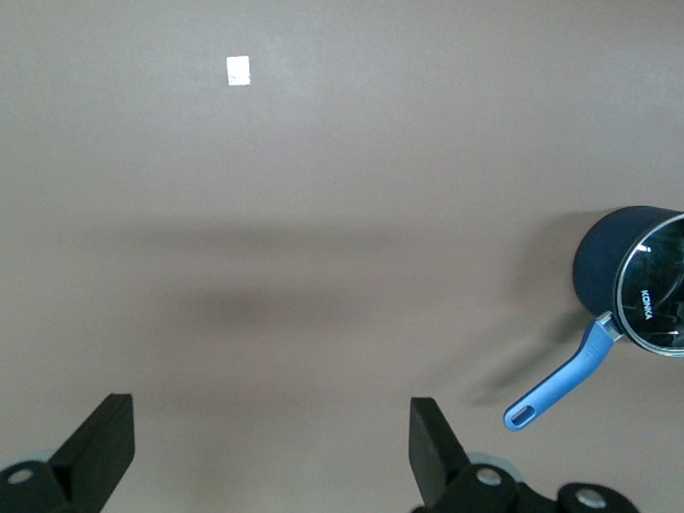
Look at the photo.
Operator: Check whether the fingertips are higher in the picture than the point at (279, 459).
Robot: yes
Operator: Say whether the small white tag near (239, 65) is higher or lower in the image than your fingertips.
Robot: higher
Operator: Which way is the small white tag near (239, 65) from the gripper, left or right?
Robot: left
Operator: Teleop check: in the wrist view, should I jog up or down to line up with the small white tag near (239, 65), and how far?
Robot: up by 21.0 cm
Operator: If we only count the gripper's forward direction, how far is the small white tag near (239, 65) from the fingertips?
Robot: about 37.7 cm
